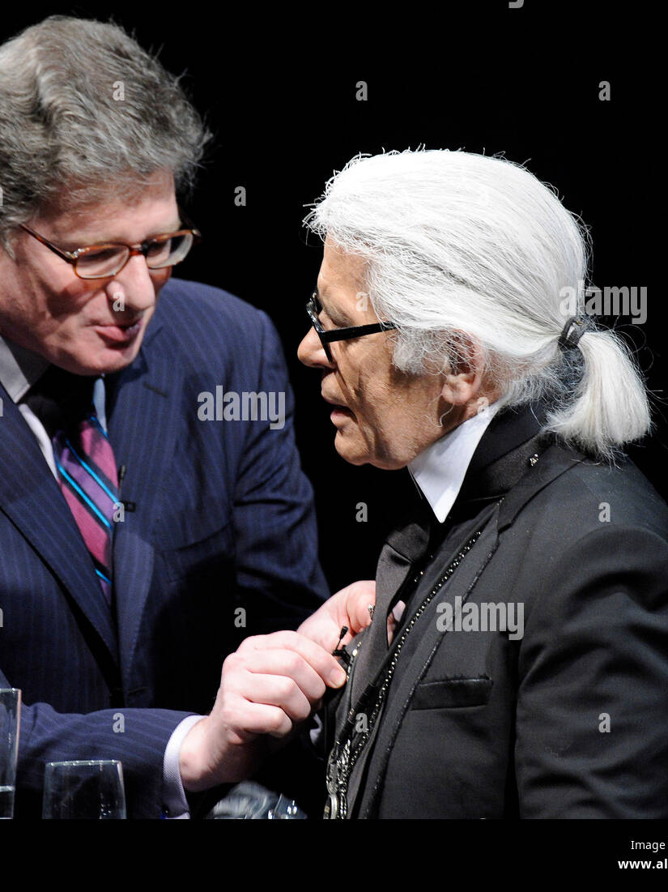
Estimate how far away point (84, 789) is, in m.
2.016
